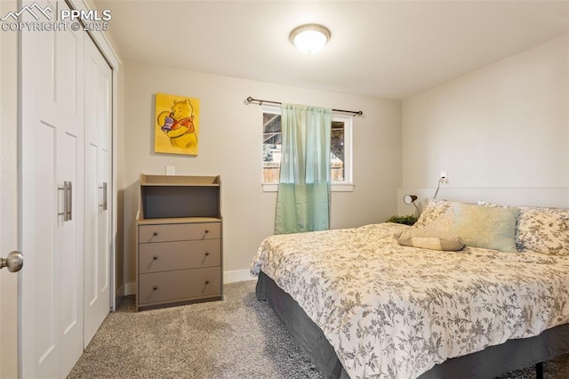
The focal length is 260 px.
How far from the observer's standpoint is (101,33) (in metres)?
1.90

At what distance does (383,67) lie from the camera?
2764 mm

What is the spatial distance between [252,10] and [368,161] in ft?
8.14

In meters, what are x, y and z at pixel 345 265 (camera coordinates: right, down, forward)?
(0.36, 0.45, 1.53)

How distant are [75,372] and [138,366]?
340 millimetres

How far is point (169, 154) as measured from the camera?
2.77 metres

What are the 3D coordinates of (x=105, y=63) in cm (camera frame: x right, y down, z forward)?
(-147, -103, 212)

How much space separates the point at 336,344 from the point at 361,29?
2.23 metres

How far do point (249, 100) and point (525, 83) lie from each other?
8.93ft

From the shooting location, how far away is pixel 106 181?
83.1 inches

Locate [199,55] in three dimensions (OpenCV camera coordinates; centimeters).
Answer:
(-83, -130, 252)

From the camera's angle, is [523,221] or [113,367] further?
[523,221]

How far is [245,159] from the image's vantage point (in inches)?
121

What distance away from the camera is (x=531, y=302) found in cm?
132

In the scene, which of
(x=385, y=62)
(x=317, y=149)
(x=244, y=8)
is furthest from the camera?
(x=317, y=149)

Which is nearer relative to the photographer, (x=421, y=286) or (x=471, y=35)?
(x=421, y=286)

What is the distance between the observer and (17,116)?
38.9 inches

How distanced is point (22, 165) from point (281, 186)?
2384mm

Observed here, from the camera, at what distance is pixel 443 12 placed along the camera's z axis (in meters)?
1.90

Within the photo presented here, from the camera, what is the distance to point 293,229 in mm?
3236

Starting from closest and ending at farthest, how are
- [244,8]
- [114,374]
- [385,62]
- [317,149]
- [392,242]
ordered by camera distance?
[114,374] < [244,8] < [392,242] < [385,62] < [317,149]

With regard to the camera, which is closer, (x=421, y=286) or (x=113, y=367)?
(x=421, y=286)

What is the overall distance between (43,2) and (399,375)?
7.34 ft
